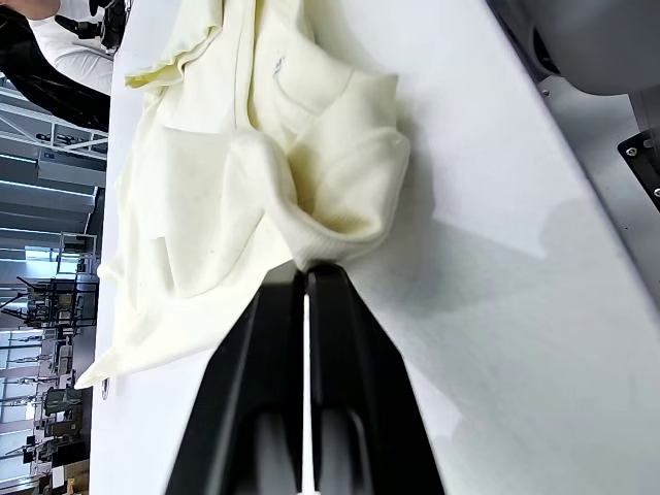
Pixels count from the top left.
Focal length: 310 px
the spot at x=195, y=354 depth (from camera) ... 21.1cm
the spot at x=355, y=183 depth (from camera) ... 9.6cm
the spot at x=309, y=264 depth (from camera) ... 8.6cm
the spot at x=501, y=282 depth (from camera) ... 8.7cm
